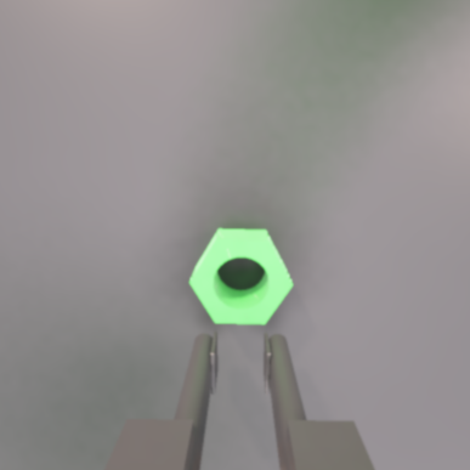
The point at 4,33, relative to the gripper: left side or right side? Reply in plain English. Relative to the end effector, the point at 4,33 falls on the left.
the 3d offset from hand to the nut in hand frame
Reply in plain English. To touch the nut, the robot must shift its gripper 0.1 inches to the right, 0.9 inches up and 0.2 inches forward.
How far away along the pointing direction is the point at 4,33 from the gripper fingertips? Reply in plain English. The approach depth from the fingertips to the point at 4,33 is about 0.7 inches.
